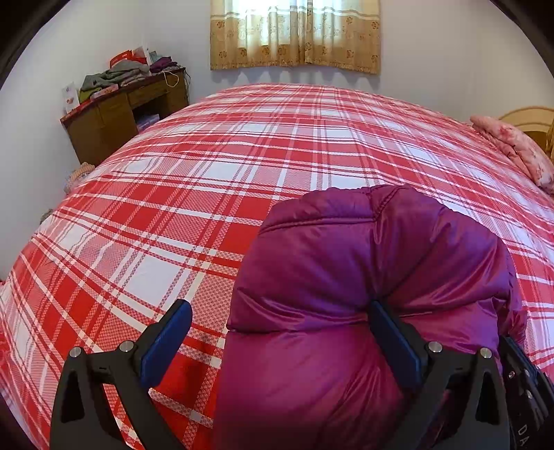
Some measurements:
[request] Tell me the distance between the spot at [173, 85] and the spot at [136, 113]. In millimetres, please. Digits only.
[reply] 420
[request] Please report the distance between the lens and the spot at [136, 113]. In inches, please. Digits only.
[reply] 48.8
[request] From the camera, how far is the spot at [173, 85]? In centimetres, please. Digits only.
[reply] 136.6
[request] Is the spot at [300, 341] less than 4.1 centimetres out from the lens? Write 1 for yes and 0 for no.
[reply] 0
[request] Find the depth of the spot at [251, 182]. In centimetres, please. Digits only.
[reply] 23.3
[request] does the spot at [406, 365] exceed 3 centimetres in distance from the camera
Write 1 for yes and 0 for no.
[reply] 1
